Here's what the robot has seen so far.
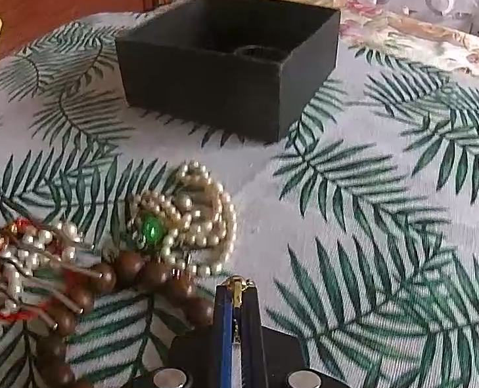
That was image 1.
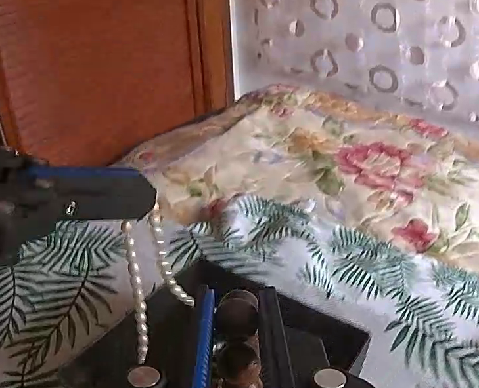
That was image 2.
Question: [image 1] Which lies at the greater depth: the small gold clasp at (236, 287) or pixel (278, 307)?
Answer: Pixel (278, 307), I'd say.

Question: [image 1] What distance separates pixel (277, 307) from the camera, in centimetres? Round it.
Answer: 17 centimetres.

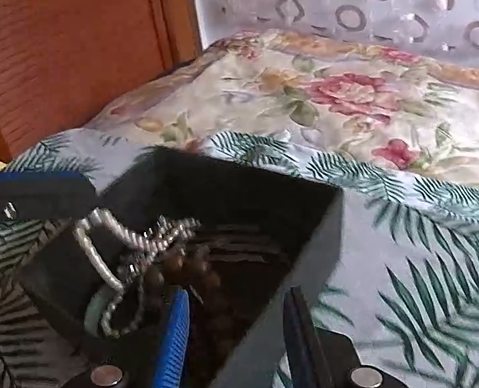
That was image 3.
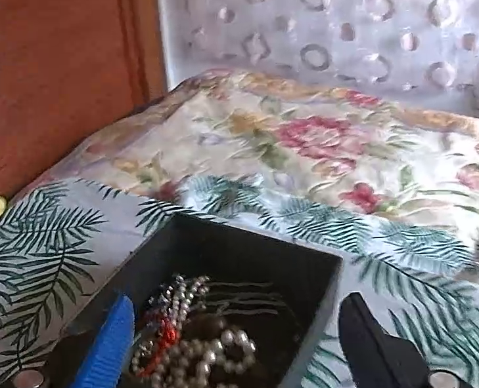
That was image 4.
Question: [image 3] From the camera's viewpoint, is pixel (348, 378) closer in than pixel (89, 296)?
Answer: Yes.

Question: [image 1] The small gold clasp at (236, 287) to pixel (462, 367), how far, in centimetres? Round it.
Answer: That's roughly 11 centimetres.

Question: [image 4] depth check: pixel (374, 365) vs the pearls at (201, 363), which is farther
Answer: The pearls at (201, 363) is the farther one.

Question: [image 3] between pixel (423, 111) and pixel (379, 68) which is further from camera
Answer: Pixel (379, 68) is deeper.

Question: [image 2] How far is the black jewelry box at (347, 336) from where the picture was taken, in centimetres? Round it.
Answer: Approximately 21 centimetres.

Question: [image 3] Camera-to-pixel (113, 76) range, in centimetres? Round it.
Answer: Roughly 115 centimetres from the viewpoint.

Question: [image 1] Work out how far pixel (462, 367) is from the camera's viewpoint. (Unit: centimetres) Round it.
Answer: That's 14 centimetres.

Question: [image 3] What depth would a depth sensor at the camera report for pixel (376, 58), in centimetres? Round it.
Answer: The depth is 120 centimetres.

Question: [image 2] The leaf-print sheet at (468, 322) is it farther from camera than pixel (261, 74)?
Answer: No.

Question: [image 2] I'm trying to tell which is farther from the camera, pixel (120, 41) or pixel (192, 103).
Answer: Looks like pixel (192, 103).

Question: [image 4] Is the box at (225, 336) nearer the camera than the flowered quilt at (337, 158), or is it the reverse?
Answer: The box is nearer.

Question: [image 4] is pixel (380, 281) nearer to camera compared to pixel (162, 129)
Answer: Yes.

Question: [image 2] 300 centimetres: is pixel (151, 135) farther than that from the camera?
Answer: No.

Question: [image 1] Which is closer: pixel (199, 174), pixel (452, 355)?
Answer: Pixel (452, 355) is closest.

